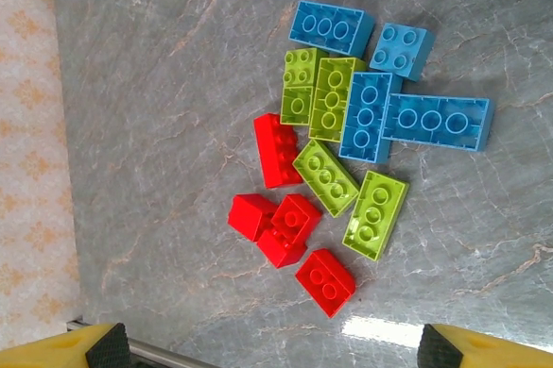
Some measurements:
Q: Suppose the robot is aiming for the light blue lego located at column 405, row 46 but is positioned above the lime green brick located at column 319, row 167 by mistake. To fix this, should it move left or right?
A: Right.
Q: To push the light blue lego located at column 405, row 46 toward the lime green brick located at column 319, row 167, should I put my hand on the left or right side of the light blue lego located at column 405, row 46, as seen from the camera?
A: Right.
